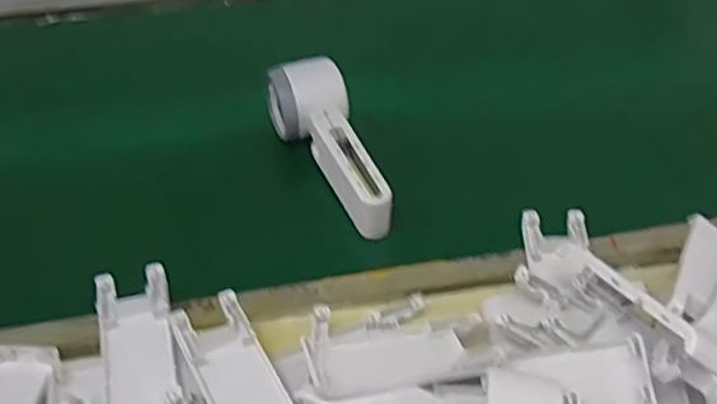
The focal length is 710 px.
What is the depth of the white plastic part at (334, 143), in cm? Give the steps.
Opposite edges: (293, 61), (369, 239)
Actual size: about 14.5 cm
Size in the image = sqrt((369 - 293)^2 + (239 - 61)^2) = 194 px
Distance = focal length * actual size / size in the image = 710 * 14.5 / 194 = 53.1 cm
